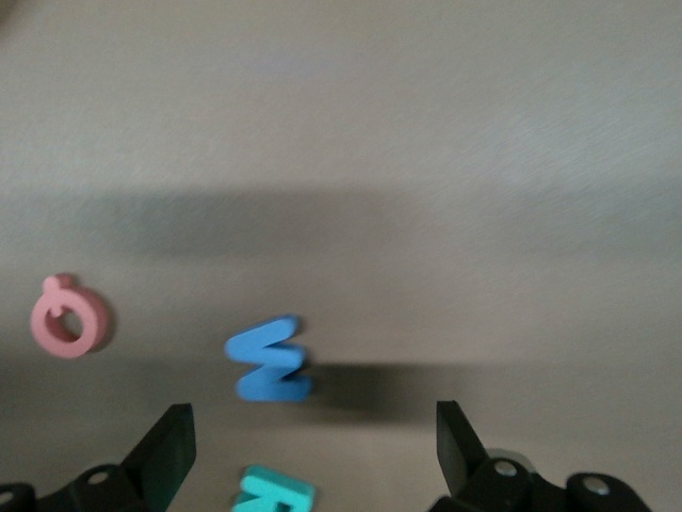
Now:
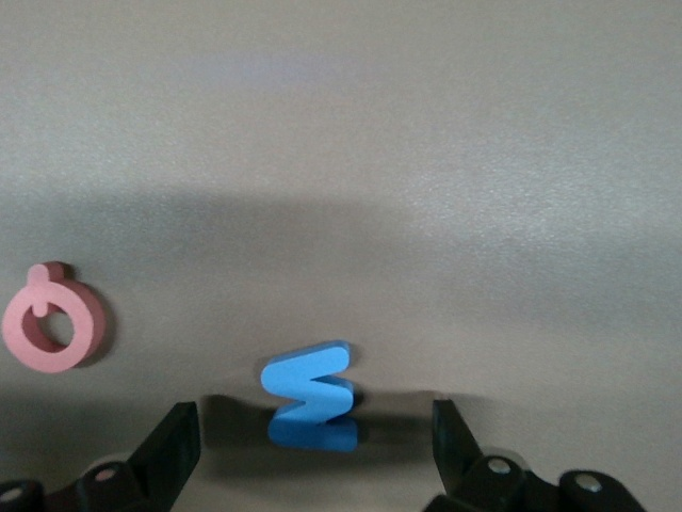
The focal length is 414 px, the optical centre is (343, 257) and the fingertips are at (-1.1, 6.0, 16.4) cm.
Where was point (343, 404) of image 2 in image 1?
[292, 365]
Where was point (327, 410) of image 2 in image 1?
[280, 370]
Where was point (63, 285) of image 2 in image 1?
[71, 290]
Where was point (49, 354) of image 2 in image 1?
[67, 344]
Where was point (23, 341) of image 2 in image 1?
[47, 335]
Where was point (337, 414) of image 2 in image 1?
[287, 373]
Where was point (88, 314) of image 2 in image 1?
[92, 311]
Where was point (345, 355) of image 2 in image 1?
[291, 325]
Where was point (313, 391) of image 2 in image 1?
[267, 355]
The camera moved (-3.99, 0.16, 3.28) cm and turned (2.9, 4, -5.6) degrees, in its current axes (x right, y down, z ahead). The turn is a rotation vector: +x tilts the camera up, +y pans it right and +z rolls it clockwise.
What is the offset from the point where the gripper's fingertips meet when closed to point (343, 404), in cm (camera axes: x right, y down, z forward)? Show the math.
In image 1: (292, 365)
Lens distortion: small
Without the rotation = (292, 365) rotated by (-2.9, -4, 5.6) degrees = (250, 382)
Shift in x = 250 - 343 = -93 px
Pixels from centre = 250 - 343 = -93 px
Depth = (focal length * move right - pixels from centre * move ahead) / shift = (414 * (-3.99) - (-93) * 3.28) / (-93) = (-1651.86 - (-305.04)) / (-93) = -1346.82 / (-93) = 14.5 cm
Right of the camera = (x - centre x) * depth / focal length = (343 - 343) * 14.5 / 414 = 0.0 cm
Down from the camera = (y - centre y) * depth / focal length = (404 - 257) * 14.5 / 414 = 5.1 cm
Offset = (right, down, depth) - fingertips = (0.0, 5.1, 14.5) - (-1.1, 6.0, 16.4) = (1.1, -0.9, -1.9) cm
If I closed now, would that point be between the fingertips? maybe
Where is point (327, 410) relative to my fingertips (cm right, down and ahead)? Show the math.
In image 1: (280, 370)
Lens distortion: small
Without the rotation = (280, 370) rotated by (-2.9, -4, 5.6) degrees = (237, 386)
Shift in x = 237 - 327 = -90 px
Pixels from centre = 237 - 343 = -106 px
Depth = (focal length * move right - pixels from centre * move ahead) / shift = (414 * (-3.99) - (-106) * 3.28) / (-90) = (-1651.86 - (-347.68)) / (-90) = -1304.18 / (-90) = 14.5 cm
Right of the camera = (x - centre x) * depth / focal length = (327 - 343) * 14.5 / 414 = -0.6 cm
Down from the camera = (y - centre y) * depth / focal length = (410 - 257) * 14.5 / 414 = 5.4 cm
Offset = (right, down, depth) - fingertips = (-0.6, 5.4, 14.5) - (-1.1, 6.0, 16.4) = (0.5, -0.6, -1.9) cm
If I closed now, would that point be between the fingertips? yes
